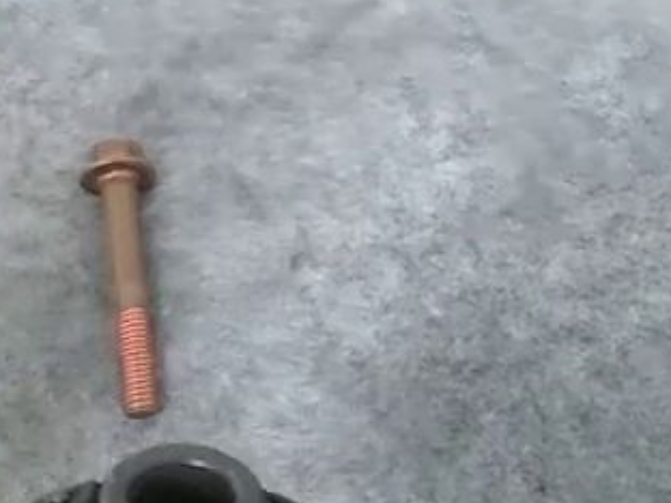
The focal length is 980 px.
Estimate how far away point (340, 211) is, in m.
0.248
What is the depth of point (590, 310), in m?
0.225
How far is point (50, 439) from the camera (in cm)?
24.3
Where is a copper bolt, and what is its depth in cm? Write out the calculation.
Location: (117, 173)
Endpoints: (116, 140), (123, 411)
Apparent span = √((123 − 116)² + (411 − 140)²) = 271 px
Physical span ≈ 7.1 cm
Depth = focal length × physical span / apparent span = 980 × 7.1 / 271 = 25.7 cm
